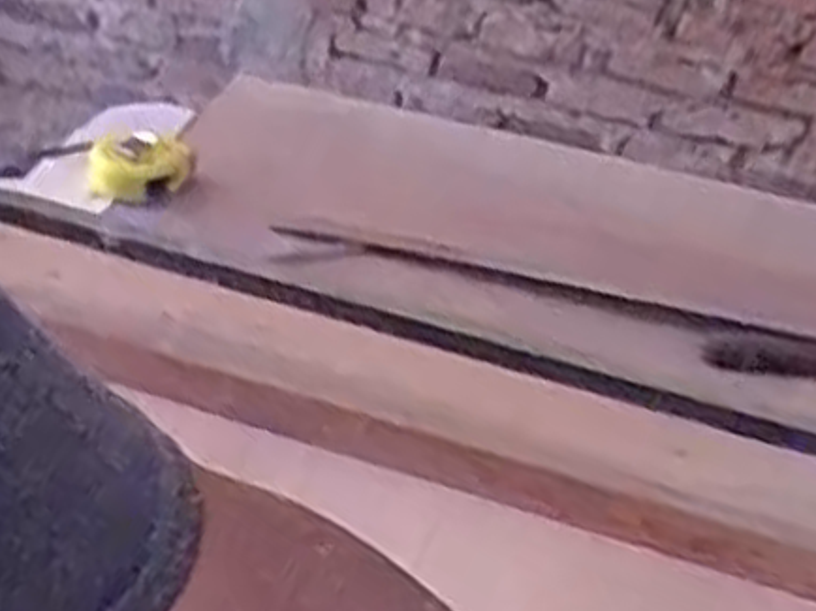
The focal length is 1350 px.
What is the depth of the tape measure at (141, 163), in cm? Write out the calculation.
Endpoints: (87, 167), (194, 167)
Actual size ≈ 8.0 cm
Size in the image = 194 − 87 = 107 px
Depth = focal length × actual size ÷ size in the image = 1350 × 8.0 ÷ 107 = 100.9 cm
